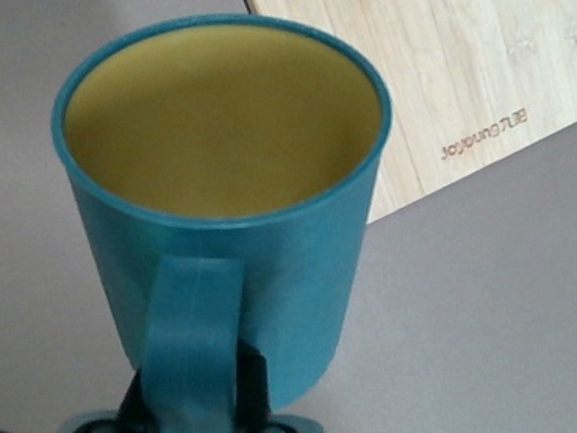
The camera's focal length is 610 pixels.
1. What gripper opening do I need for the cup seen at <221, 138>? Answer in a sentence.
In reality, the cup seen at <221, 138> is 7.2 cm wide.
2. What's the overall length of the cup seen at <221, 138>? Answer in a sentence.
Taking its longest dimension, the cup seen at <221, 138> measures about 11.5 cm.
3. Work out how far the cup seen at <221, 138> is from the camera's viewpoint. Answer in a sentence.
Looking through the camera, the cup seen at <221, 138> is about 20.5 cm away.
